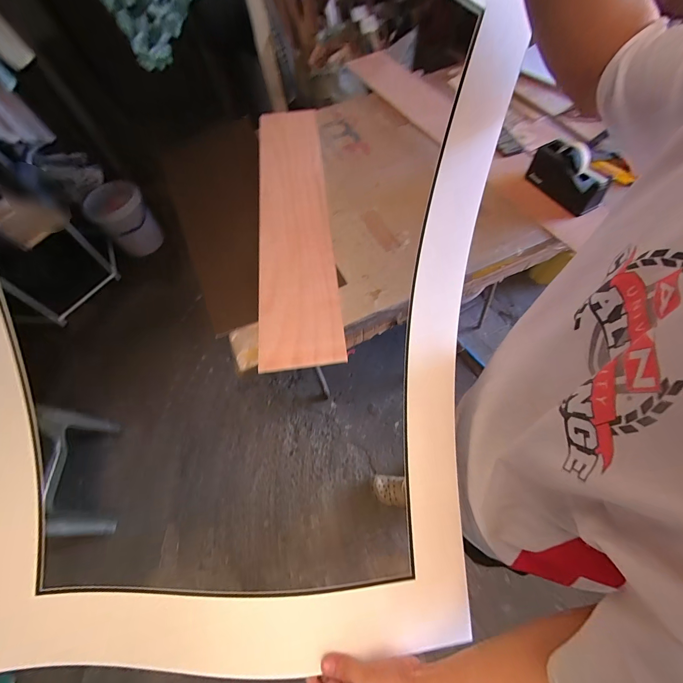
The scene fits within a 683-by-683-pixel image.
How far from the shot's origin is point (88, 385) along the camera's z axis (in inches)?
55.84

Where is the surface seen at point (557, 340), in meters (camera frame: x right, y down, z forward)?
(0.231, -0.001, 0.352)

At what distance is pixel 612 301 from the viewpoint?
10.61 inches

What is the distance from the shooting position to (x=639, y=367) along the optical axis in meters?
0.21

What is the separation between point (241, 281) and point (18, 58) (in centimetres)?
116.5

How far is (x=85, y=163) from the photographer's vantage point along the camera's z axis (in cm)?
174.4

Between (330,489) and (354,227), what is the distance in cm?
98.3

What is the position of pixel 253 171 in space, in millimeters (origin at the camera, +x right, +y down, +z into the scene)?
(-293, -570, 1102)

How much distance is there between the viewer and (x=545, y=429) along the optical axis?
29.9 cm

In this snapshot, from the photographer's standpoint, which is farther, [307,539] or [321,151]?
[307,539]

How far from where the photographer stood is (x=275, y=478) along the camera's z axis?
4.359ft

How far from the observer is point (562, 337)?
13.50 inches

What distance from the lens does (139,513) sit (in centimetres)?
128.4

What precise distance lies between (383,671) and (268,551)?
981 mm

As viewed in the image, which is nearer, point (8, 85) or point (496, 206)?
point (496, 206)

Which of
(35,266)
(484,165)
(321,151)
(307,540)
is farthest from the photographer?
(35,266)

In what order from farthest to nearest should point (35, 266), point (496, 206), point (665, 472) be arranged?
point (35, 266)
point (496, 206)
point (665, 472)

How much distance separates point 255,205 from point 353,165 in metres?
0.38

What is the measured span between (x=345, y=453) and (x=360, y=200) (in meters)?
0.96

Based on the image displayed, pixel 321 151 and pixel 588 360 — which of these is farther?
pixel 321 151

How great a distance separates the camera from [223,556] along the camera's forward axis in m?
1.24

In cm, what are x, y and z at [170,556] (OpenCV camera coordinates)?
(-64.0, 80.6, 123.4)

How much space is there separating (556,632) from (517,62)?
654 mm
